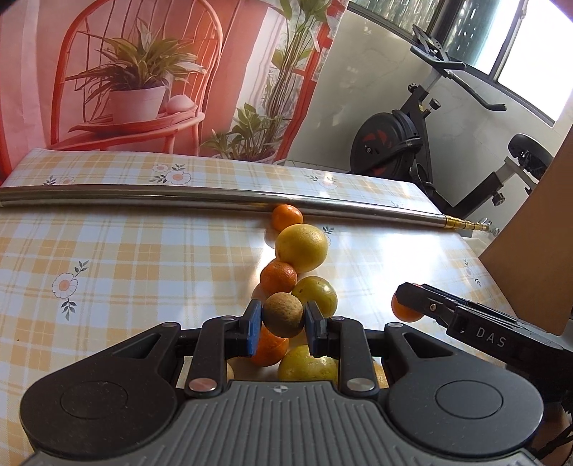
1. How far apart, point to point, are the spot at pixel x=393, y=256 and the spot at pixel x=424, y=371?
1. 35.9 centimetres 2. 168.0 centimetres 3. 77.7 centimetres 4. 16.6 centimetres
1.
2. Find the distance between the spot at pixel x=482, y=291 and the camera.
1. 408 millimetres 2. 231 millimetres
1.
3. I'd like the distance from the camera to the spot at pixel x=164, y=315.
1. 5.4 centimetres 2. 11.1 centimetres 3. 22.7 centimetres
3.
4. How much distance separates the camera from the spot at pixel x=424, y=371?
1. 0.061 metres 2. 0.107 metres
1.
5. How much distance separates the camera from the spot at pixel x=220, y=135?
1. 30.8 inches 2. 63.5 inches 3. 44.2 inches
1.
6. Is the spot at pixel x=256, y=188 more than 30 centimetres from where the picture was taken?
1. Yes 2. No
1.
